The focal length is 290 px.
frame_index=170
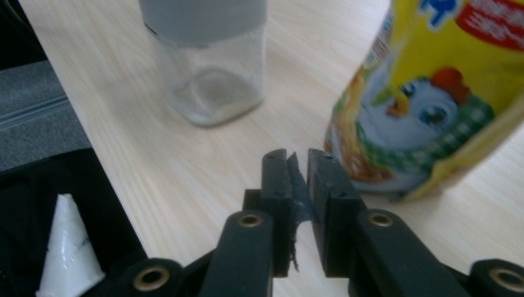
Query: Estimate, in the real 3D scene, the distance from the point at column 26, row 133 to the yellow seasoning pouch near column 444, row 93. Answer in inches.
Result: 51.3
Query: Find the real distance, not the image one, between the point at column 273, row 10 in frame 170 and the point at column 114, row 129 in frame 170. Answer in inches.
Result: 10.1
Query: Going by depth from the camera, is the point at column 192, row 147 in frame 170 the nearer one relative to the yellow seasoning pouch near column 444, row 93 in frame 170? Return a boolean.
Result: false
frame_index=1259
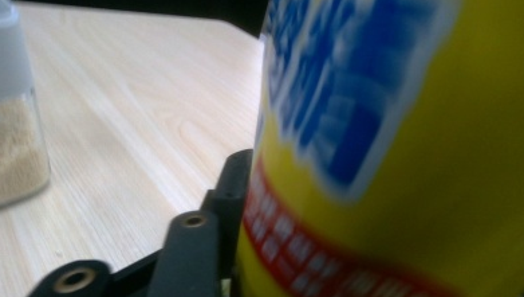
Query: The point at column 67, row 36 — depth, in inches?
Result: 15.6
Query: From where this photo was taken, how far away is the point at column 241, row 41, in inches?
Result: 24.3
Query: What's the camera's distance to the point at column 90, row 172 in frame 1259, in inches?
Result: 8.4
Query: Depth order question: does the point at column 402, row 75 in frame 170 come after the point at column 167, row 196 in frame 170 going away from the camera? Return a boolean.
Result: false
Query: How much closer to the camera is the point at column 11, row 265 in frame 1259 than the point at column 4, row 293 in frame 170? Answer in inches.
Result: 3.7
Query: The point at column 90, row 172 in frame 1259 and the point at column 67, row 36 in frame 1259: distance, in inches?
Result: 11.1
